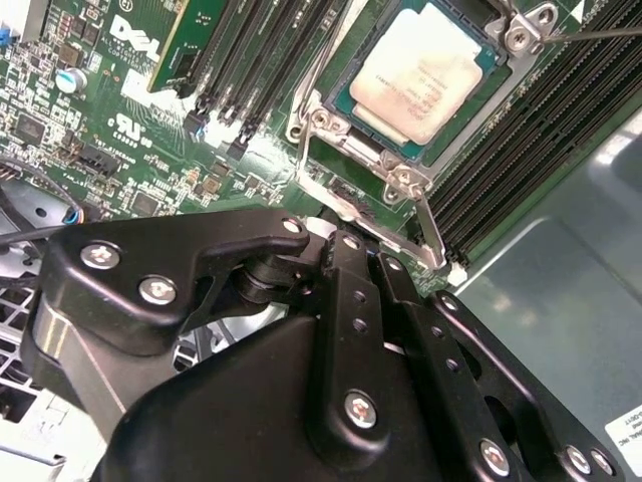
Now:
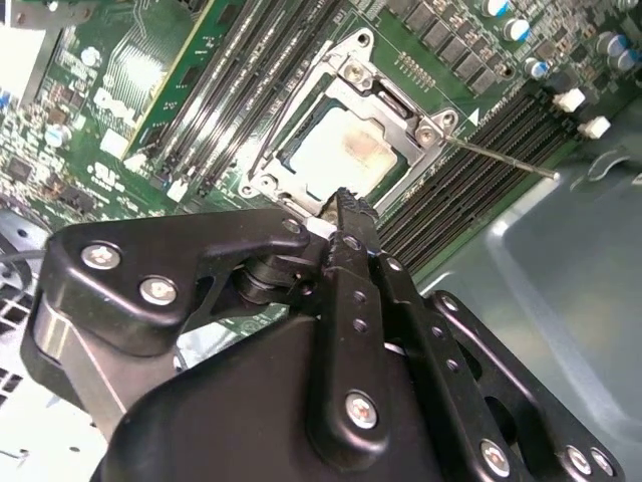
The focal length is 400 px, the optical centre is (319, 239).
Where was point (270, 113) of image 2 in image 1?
[322, 30]
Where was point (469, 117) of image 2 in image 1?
[572, 12]
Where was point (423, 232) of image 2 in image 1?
[509, 171]
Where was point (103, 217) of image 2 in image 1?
[129, 182]
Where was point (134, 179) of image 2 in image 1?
[163, 130]
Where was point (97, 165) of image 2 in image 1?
[119, 116]
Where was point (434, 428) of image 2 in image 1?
on the gripper
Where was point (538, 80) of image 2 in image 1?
out of view
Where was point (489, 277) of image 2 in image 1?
[602, 215]
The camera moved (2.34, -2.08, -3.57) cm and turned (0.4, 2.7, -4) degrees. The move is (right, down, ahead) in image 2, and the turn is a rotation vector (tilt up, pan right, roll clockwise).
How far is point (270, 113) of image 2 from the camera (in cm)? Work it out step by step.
In image 1: (322, 30)
Lens distortion: small
Without the rotation = (322, 30) rotated by (-0.4, -2.7, 4) degrees = (318, 34)
Parallax in y = 34 - 113 = -79 px
Pixels from centre = 34 - 239 = -205 px
Depth = (focal length * move down - pixels from centre * move ahead) / parallax = (400 * (-2.08) - (-205) * (-3.57)) / (-79) = (-832 - 731.85) / (-79) = -1563.85 / (-79) = 19.8 cm
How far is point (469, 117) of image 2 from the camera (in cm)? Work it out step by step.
In image 1: (572, 12)
Lens distortion: small
Without the rotation = (572, 12) rotated by (-0.4, -2.7, 4) degrees = (560, 39)
Parallax in x = 560 - 469 = 91 px
Pixels from centre = 560 - 319 = 241 px
Depth = (focal length * move right - pixels from centre * move ahead) / parallax = (400 * 2.34 - 241 * (-3.57)) / 91 = (936 - (-860.37)) / 91 = 1796.37 / 91 = 19.7 cm
